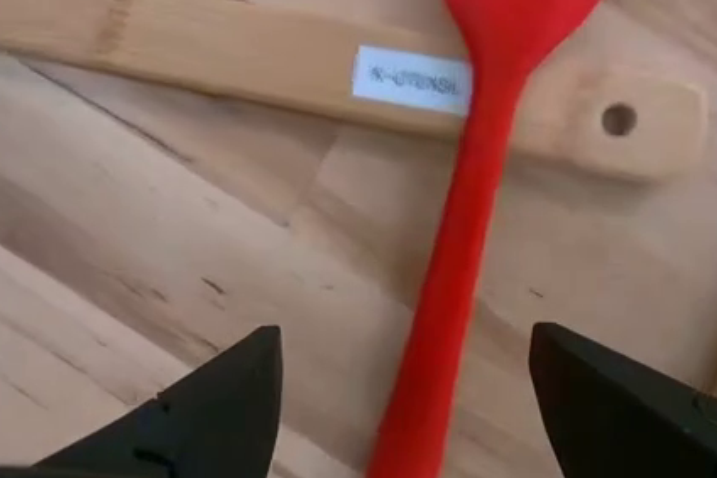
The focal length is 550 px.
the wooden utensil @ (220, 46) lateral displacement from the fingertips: 46 mm to the left
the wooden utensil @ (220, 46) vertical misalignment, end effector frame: 56 mm up
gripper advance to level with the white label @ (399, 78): 46 mm
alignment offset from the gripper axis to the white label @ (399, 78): 1 mm to the left, then 48 mm up
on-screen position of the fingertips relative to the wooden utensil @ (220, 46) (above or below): below
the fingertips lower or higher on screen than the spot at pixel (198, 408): higher
